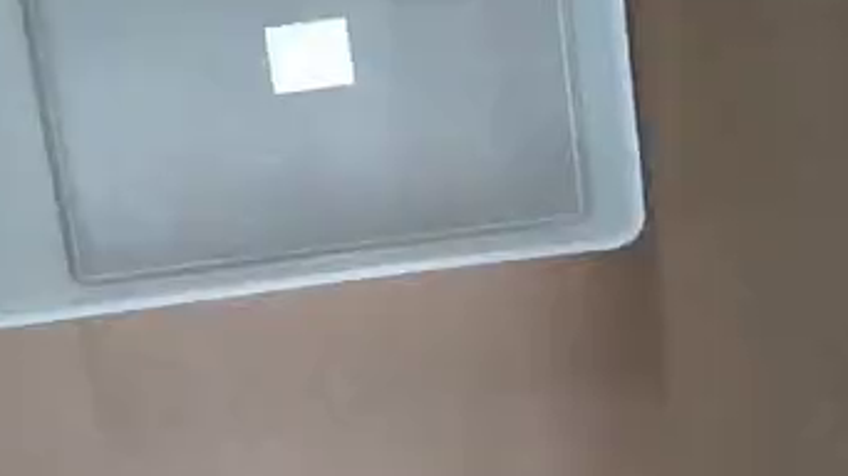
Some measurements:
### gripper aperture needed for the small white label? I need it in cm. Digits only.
4.7

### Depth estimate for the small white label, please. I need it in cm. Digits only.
53.4

